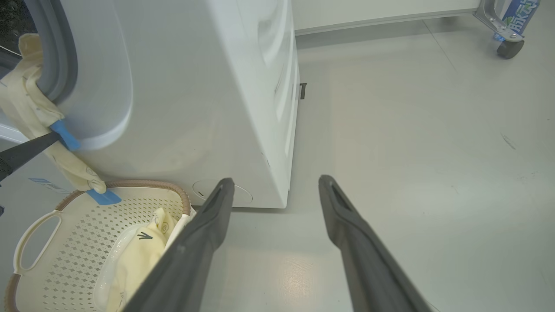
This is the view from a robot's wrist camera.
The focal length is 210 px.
[request] Check whether the distance from the camera to pixel (270, 251) exceeds 20 cm.
(A) No
(B) Yes
[reply] B
[request] I want to know how far the washer at (208, 108) is from pixel (270, 251).
(A) 29 cm
(B) 61 cm
[reply] A
[request] distance from camera to the washer at (208, 108)?
(A) 10 cm
(B) 45 cm
(C) 94 cm
(D) 21 cm
[reply] D
[request] Order pixel (164, 40) and pixel (507, 55) by distance to the camera: which is closest?
(A) pixel (507, 55)
(B) pixel (164, 40)
[reply] B
[request] Any idea how far pixel (506, 57) is from pixel (394, 178)?
(A) 28 cm
(B) 52 cm
(C) 15 cm
(D) 8 cm
[reply] B
[request] Pixel (506, 57) and pixel (394, 178): which is further from the camera?
(A) pixel (394, 178)
(B) pixel (506, 57)
[reply] B
[request] Which is at a greater distance from the camera, pixel (125, 191) or pixel (74, 138)?
(A) pixel (125, 191)
(B) pixel (74, 138)
[reply] A
